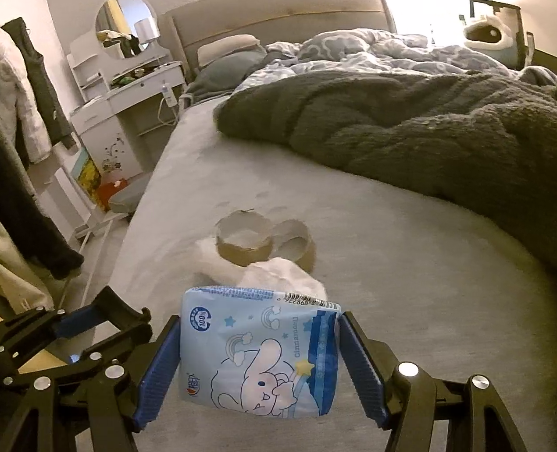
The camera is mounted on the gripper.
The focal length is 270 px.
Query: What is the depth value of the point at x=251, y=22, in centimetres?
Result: About 130.9 cm
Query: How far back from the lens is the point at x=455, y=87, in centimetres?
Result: About 29.5 cm
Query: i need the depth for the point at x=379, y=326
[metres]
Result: About 0.164 m
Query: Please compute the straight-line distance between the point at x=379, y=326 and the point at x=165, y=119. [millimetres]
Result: About 1665 mm
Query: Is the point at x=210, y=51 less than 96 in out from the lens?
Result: Yes
